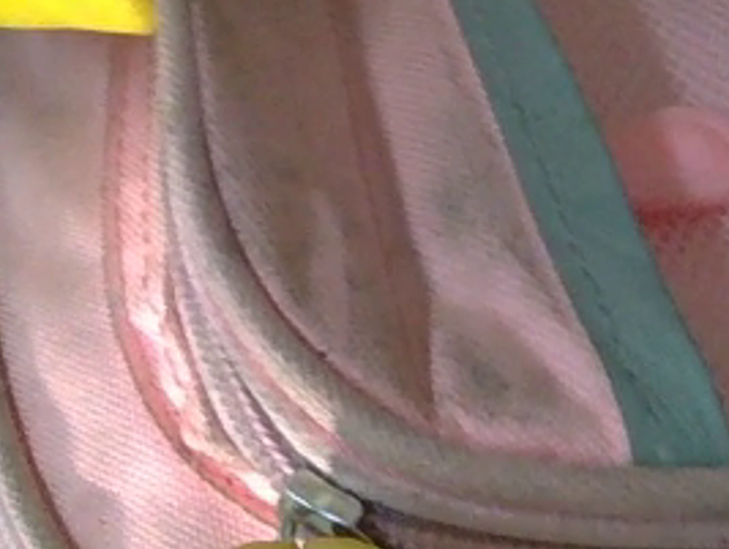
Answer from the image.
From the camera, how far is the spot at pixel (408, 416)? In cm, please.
around 10.6 cm

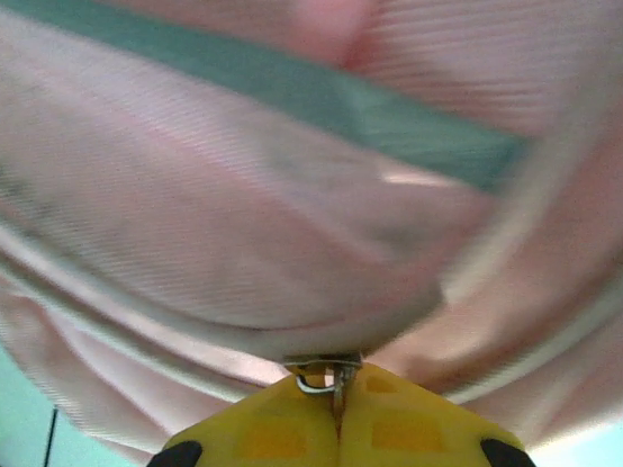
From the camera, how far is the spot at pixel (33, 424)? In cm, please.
around 28.0 cm

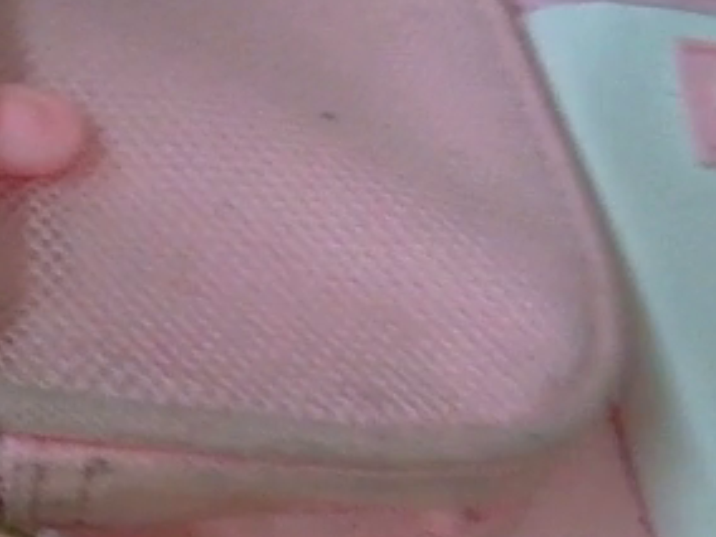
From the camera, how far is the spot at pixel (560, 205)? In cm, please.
around 16.3 cm

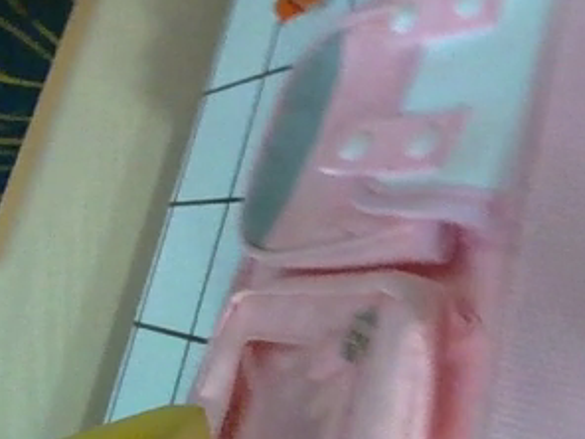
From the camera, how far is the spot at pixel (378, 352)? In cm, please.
around 22.1 cm

